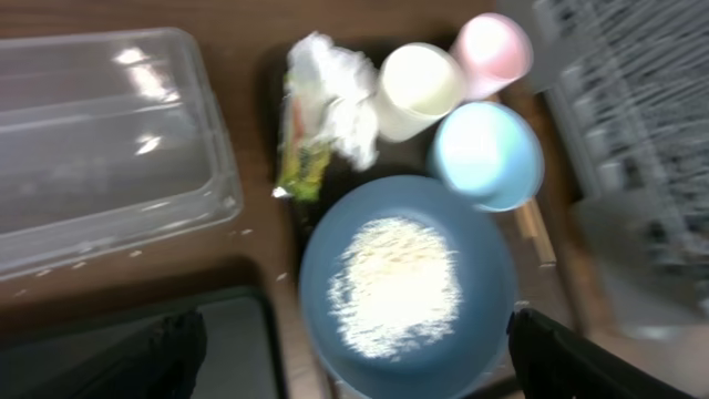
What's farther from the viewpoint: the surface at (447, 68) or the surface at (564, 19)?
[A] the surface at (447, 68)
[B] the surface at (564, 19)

[B] the surface at (564, 19)

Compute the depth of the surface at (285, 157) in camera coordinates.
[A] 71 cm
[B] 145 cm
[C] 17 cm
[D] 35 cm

[D] 35 cm

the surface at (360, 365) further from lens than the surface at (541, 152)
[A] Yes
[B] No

[B] No

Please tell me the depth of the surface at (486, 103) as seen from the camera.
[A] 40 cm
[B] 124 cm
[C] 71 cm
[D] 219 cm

[A] 40 cm

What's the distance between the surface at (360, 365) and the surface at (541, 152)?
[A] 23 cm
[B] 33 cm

[B] 33 cm

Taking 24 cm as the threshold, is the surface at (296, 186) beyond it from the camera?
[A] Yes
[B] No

[A] Yes

